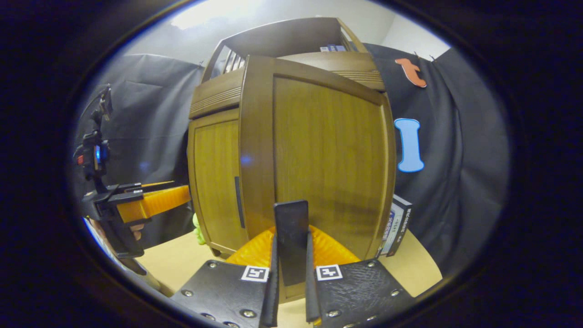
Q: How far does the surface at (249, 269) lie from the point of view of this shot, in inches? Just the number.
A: 2.4
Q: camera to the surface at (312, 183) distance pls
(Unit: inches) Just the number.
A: 6.6
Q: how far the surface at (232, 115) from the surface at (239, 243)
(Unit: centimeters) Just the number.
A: 40.6
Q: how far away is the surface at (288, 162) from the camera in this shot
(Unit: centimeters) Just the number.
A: 15.7
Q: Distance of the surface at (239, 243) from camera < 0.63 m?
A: Yes.
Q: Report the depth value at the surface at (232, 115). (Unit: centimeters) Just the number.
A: 32.3
